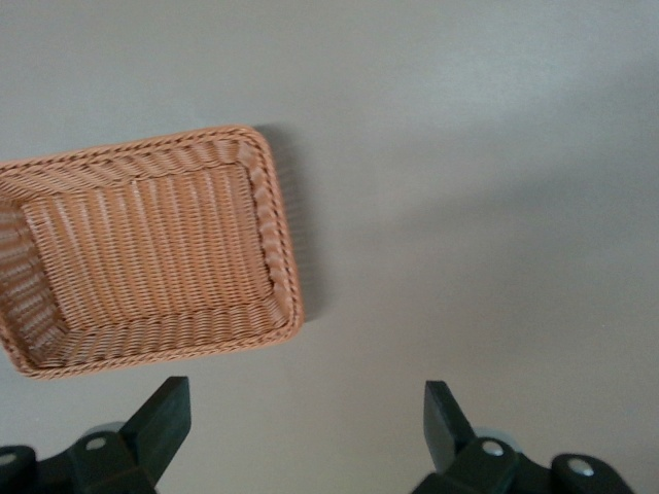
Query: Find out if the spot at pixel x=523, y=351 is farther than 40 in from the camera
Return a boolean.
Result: false
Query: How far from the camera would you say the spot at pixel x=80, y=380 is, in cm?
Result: 52.6 cm.
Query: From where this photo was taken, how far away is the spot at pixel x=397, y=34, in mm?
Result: Around 450 mm.
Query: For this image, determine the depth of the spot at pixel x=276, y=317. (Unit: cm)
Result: The spot at pixel x=276, y=317 sits about 47.7 cm away.
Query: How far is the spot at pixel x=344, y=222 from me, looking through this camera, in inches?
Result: About 19.5 in from the camera.
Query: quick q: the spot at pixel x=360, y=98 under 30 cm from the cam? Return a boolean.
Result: false
